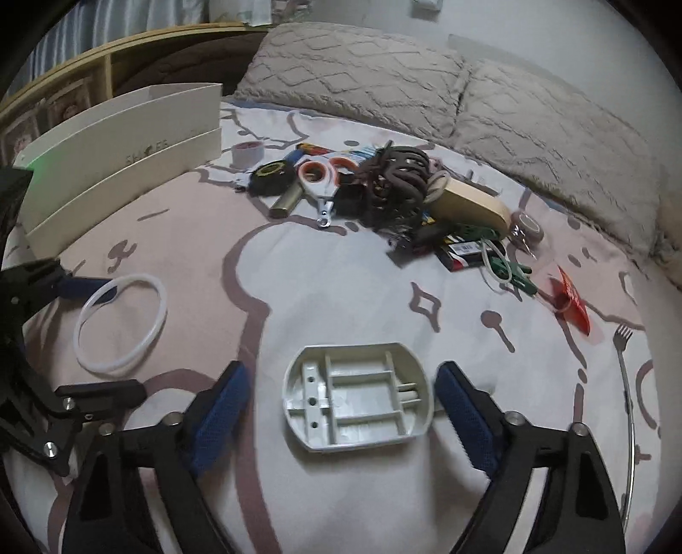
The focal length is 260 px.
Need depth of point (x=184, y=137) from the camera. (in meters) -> 0.254 meters.
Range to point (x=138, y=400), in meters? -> 0.095 meters.
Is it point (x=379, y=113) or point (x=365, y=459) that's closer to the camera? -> Point (x=365, y=459).
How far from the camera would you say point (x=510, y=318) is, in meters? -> 0.167 meters.
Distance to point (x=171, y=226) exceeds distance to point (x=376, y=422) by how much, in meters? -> 0.094 meters.
